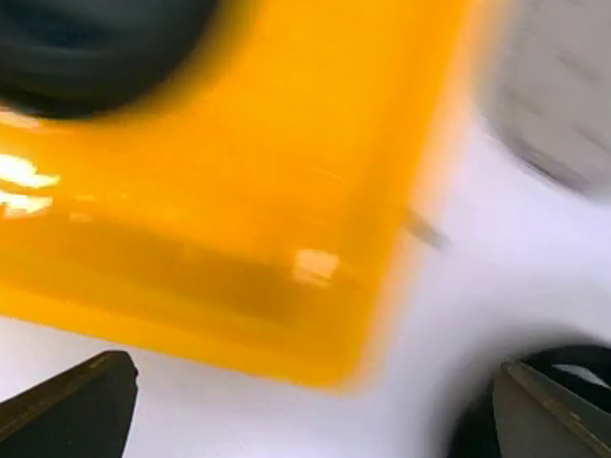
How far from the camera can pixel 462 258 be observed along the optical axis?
0.381 m

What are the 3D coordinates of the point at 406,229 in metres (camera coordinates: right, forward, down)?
(0.056, 0.367, 0.001)

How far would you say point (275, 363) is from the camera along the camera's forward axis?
287mm

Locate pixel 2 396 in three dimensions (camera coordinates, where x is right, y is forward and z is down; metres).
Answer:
(-0.140, 0.308, 0.078)

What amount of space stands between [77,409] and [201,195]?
21.4 centimetres

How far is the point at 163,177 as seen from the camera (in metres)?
0.322

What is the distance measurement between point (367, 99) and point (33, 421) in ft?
0.904

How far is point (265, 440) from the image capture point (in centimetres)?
35.3

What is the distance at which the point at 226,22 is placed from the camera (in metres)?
0.318

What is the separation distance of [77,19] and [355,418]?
0.242m

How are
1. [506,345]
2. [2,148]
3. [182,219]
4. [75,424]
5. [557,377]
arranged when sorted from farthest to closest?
[506,345]
[557,377]
[182,219]
[2,148]
[75,424]

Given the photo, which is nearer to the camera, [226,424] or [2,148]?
[2,148]

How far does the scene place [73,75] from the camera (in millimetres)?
268

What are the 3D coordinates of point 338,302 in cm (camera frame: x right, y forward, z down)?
(1.7, 33.5, 3.8)

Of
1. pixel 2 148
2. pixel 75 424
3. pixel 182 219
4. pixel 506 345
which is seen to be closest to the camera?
pixel 75 424

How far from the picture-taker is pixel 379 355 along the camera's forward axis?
0.370 metres

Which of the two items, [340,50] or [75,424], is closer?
[75,424]

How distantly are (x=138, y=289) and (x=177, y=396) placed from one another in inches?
2.35

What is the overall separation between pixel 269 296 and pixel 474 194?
0.434 feet

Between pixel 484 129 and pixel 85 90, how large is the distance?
0.213 metres

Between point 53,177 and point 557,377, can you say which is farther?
point 557,377

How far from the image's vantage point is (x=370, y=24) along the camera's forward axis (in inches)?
13.64

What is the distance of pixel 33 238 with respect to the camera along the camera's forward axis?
304mm
